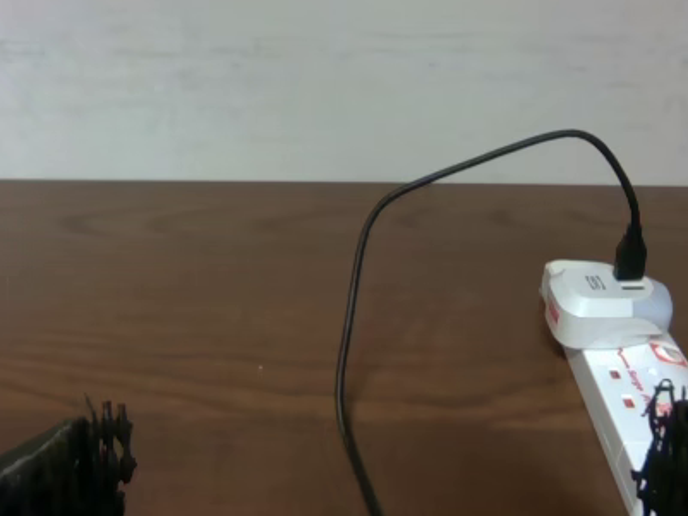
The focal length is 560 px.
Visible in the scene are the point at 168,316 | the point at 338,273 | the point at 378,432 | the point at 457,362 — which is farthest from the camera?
the point at 338,273

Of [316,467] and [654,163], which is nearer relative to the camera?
[316,467]

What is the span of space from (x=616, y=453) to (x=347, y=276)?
0.238 m

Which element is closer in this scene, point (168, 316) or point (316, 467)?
point (316, 467)

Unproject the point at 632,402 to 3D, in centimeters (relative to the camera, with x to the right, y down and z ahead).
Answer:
(15.5, 7.7, 29.1)

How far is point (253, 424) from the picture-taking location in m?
0.322

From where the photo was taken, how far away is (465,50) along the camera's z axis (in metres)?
0.545

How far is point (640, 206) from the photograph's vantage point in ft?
1.735

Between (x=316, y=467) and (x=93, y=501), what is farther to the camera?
(x=316, y=467)

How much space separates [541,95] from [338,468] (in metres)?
0.437

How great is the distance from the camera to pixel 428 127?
0.587 meters

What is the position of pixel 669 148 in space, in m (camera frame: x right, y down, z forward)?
(0.345, -0.116, 0.571)

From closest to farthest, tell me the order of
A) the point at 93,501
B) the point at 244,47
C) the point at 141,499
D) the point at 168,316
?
1. the point at 93,501
2. the point at 141,499
3. the point at 168,316
4. the point at 244,47

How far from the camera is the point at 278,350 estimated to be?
37.7cm

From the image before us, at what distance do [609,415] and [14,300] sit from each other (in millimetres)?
433

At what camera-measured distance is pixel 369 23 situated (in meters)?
0.541

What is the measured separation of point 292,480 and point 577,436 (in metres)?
0.155

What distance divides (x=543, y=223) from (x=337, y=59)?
0.261 metres

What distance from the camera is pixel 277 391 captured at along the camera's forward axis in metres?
0.343

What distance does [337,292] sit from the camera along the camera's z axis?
0.432m

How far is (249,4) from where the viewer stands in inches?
21.44

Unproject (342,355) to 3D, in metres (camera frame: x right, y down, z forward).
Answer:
(-0.001, 0.063, 0.358)

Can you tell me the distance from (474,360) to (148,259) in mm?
293
